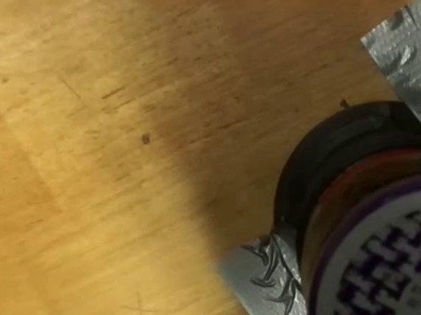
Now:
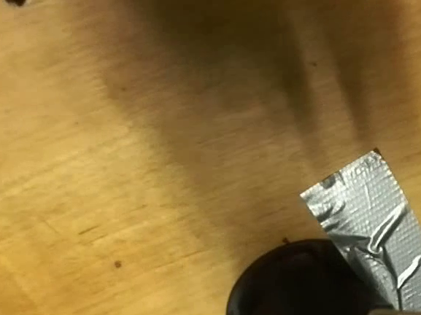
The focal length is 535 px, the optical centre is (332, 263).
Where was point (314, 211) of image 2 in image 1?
[379, 62]
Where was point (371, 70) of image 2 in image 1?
out of view
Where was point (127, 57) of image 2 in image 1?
out of view
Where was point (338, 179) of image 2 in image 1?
[406, 17]
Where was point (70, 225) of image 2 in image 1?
[93, 87]
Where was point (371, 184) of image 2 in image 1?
out of view
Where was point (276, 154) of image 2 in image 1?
out of view
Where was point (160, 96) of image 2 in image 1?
out of view
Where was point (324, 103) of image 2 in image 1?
out of view
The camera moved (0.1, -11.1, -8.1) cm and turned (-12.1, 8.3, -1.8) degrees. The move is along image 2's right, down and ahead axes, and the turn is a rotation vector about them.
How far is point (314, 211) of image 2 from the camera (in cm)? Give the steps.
Same point in image 1: (379, 62)
Lens distortion: small
Corrected for the turn = (379, 62) rotated by (12.1, -8.3, 1.8) degrees = (311, -79)
Shift in y = -79 - 211 = -290 px
Pixels from centre = -79 - 263 = -342 px
Depth = (focal length * move down - pixels from centre * move ahead) / shift = (535 * (-11.1) - (-342) * (-8.1)) / (-290) = (-5938.5 - 2770.2) / (-290) = -8708.7 / (-290) = 30.0 cm
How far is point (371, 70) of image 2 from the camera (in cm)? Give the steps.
Same point in image 1: out of view, so can't triangulate
Estimated depth ~ 26.7 cm
